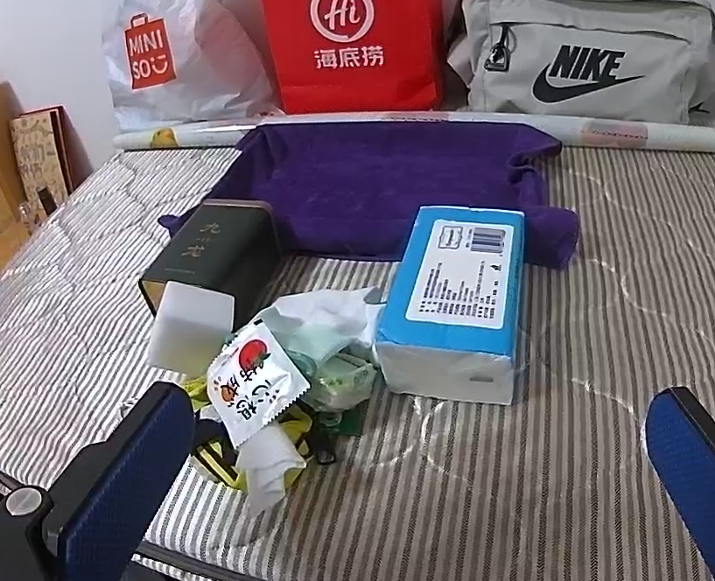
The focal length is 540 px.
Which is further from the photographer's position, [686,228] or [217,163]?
[217,163]

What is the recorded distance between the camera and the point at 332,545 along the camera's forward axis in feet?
1.003

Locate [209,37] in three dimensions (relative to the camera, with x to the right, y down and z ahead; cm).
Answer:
(-20.7, -33.2, 64.6)

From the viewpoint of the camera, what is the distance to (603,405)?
344 mm

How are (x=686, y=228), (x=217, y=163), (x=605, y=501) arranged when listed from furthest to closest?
(x=217, y=163), (x=686, y=228), (x=605, y=501)

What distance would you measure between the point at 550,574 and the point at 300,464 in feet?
0.523

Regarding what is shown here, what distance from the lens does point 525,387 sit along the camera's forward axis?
36.9cm

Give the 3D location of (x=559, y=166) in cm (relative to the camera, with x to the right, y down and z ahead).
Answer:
(23.2, -14.1, 57.7)

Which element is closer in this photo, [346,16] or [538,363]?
[538,363]

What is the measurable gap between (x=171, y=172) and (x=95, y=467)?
0.666 m

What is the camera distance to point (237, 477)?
32.7cm

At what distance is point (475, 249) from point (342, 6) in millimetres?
416

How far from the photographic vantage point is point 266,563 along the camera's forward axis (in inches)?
11.89

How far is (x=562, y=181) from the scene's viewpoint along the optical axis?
55.3 centimetres

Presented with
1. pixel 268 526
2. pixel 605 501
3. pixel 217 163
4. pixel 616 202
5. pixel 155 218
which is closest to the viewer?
pixel 605 501

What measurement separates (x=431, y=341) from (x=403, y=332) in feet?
0.065

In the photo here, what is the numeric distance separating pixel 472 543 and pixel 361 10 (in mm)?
607

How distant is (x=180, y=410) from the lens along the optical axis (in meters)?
0.111

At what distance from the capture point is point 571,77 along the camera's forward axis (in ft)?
1.889

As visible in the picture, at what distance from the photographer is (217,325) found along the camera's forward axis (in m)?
0.359

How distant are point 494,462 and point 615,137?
0.439 metres

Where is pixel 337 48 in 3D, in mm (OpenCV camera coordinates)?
(-32, -319, 664)

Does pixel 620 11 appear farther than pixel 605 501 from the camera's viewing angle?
Yes
